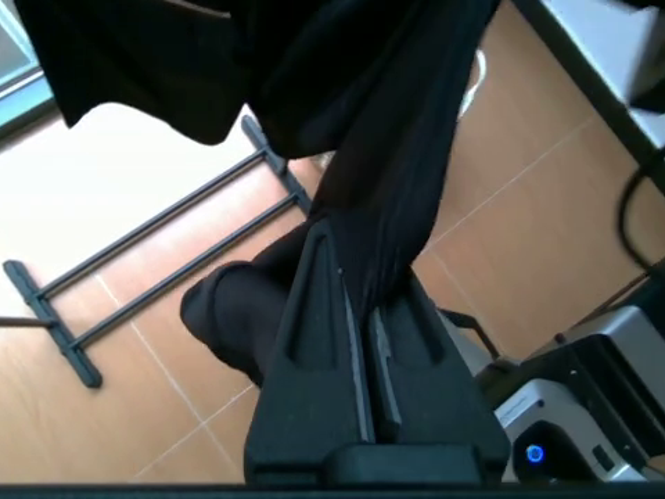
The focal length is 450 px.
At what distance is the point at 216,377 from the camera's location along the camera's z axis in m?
1.22

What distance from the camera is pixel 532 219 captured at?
4.735 feet

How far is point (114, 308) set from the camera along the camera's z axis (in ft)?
3.94

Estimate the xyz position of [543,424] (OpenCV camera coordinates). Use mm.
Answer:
(222, 185, 479)

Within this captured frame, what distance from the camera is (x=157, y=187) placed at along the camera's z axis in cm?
127.9

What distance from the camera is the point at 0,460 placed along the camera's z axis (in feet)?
3.56

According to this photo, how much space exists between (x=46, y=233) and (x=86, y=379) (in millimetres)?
415

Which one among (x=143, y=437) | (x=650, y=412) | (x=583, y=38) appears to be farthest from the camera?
(x=583, y=38)

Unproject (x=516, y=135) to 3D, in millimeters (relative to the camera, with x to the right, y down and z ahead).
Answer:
(598, -376, 1487)

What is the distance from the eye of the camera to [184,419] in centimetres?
118.6

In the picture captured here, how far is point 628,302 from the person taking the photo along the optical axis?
19.70 inches

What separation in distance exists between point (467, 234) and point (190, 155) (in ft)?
2.87

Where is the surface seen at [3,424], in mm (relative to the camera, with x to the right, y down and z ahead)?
(-843, 449, 1099)

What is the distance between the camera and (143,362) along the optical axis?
1191 millimetres

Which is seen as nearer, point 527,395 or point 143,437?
point 527,395

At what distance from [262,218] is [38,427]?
80.7 centimetres

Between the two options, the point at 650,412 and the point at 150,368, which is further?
the point at 150,368

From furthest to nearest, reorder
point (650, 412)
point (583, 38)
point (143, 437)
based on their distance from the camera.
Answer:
point (583, 38)
point (143, 437)
point (650, 412)

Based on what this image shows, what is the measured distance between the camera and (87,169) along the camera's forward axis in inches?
49.19

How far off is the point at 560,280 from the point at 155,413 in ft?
4.12

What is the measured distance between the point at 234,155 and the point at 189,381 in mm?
664

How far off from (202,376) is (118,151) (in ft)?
2.26
